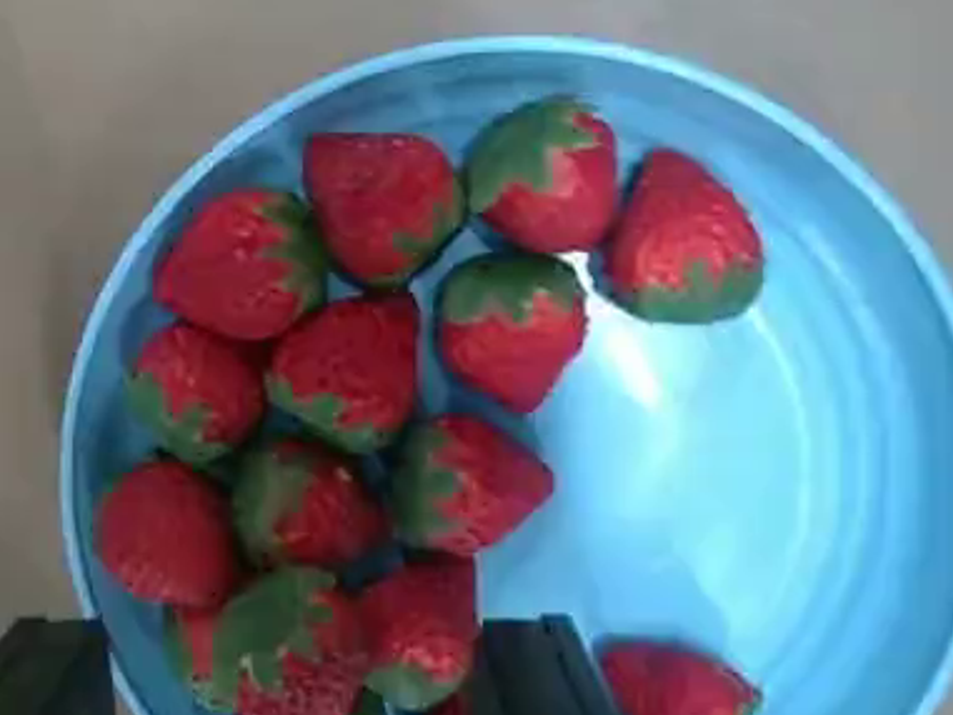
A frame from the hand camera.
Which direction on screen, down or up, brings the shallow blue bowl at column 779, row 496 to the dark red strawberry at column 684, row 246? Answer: up
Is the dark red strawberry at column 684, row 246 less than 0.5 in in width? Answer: no
